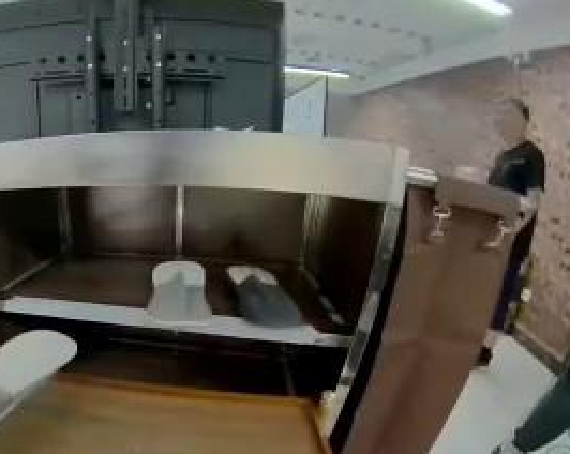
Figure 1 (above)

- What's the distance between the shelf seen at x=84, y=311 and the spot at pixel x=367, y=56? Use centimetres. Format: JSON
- {"result_cm": 520}
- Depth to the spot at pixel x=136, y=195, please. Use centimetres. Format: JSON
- {"result_cm": 86}
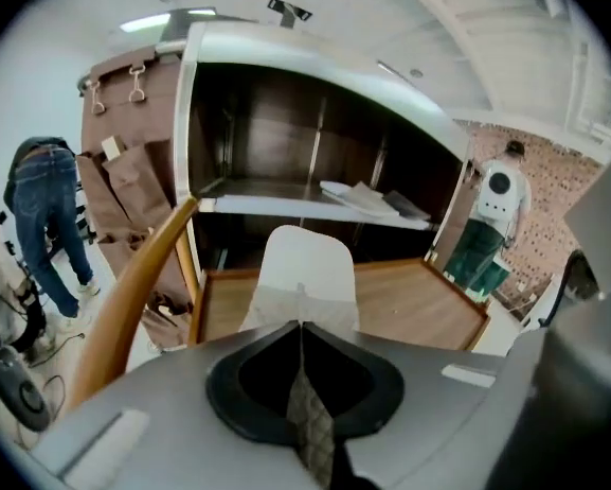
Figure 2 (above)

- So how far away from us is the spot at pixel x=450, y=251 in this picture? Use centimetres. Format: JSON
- {"result_cm": 62}
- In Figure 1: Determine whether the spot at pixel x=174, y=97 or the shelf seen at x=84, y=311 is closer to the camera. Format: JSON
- {"result": "shelf seen at x=84, y=311"}
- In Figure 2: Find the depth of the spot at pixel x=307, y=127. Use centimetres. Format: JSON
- {"result_cm": 58}
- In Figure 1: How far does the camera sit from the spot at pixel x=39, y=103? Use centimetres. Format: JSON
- {"result_cm": 91}
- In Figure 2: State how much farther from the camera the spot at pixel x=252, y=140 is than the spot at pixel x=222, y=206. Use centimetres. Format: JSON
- {"result_cm": 28}
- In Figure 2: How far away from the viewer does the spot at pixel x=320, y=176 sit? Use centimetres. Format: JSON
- {"result_cm": 70}
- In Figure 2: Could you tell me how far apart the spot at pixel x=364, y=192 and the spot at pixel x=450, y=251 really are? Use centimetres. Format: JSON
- {"result_cm": 60}
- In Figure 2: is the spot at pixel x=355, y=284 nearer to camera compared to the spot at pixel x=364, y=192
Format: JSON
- {"result": true}
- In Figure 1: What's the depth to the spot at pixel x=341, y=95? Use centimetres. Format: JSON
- {"result_cm": 523}
